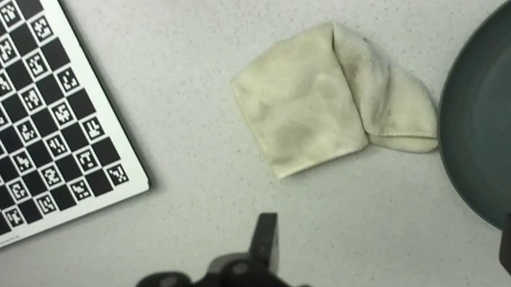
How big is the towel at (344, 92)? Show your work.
Real size ≈ 17.9 cm
Opposite edges: (241, 111), (418, 80)
Size in the image = √((418 - 241)² + (111 - 80)²) = 180 px
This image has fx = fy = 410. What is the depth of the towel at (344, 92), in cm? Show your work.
Distance = focal length × real size / size in the image = 410 × 17.9 / 180 = 40.8 cm
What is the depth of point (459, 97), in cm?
39.8
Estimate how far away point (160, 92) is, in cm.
47.8
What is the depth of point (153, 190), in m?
0.53
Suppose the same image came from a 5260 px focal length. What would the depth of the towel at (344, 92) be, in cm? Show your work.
Distance = focal length × real size / size in the image = 5260 × 17.9 / 180 = 523.1 cm
